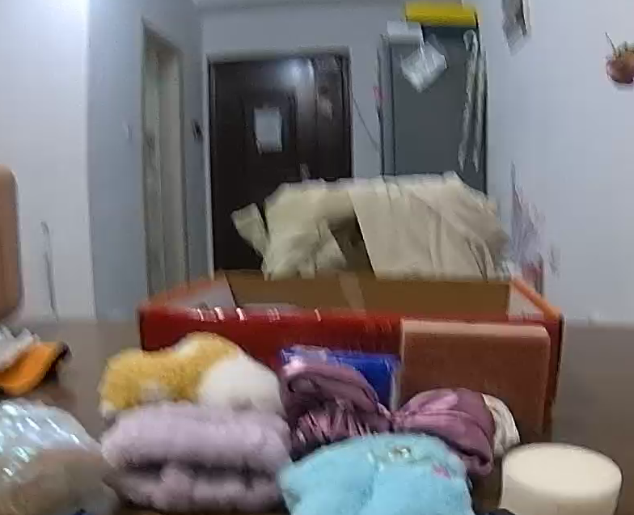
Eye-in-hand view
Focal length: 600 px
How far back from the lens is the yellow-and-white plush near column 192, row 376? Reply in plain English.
Its depth is about 1.2ft.
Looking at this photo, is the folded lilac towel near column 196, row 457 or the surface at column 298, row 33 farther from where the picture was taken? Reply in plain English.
The surface at column 298, row 33 is deeper.
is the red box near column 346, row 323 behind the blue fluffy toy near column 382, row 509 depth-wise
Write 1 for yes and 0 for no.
1
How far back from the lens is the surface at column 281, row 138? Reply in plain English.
Its depth is about 16.2ft.
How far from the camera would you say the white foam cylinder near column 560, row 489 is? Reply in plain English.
I'd estimate 0.8ft.
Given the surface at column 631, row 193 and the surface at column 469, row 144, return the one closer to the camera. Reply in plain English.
The surface at column 631, row 193 is the nearer one.
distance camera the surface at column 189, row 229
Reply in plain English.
Its depth is about 15.0ft.
